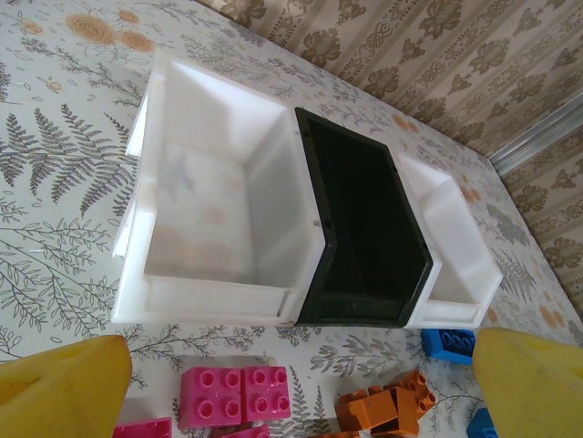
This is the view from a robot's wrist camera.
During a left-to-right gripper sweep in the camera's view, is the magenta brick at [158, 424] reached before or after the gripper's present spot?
Before.
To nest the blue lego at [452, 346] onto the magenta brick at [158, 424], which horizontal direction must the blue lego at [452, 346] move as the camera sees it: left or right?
Left.
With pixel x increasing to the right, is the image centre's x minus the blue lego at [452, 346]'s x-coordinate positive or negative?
Negative.
